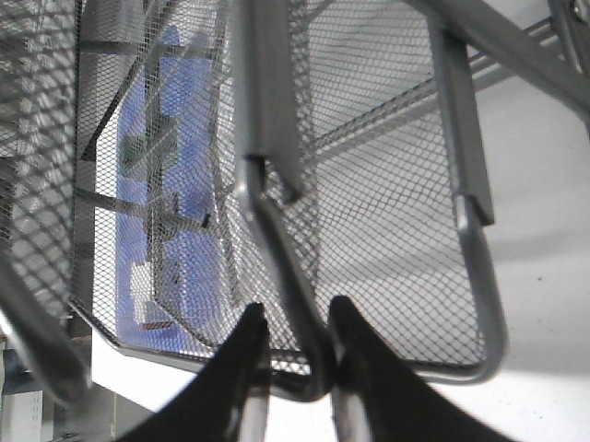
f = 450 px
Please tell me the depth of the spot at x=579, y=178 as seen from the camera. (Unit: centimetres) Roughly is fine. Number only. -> 16
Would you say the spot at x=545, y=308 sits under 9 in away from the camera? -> Yes
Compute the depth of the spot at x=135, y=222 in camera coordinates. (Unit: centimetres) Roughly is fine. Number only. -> 29
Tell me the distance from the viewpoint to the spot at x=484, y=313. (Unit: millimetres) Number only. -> 118
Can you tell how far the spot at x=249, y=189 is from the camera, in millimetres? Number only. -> 74
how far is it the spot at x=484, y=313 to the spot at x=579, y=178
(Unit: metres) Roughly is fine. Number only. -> 0.08
